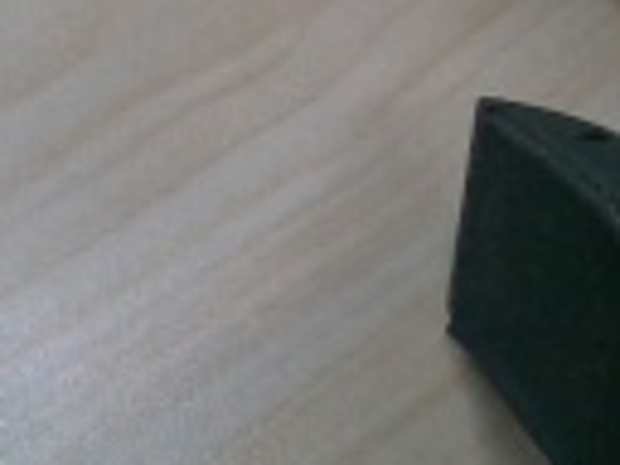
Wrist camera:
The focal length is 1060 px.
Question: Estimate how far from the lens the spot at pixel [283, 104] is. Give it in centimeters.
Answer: 13 cm

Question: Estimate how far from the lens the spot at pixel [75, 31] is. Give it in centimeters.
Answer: 13 cm

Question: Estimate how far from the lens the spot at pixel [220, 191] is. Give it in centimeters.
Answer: 13 cm

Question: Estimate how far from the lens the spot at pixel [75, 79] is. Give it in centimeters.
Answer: 13 cm

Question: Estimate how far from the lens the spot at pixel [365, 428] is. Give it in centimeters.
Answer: 12 cm

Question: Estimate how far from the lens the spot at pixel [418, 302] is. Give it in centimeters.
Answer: 13 cm

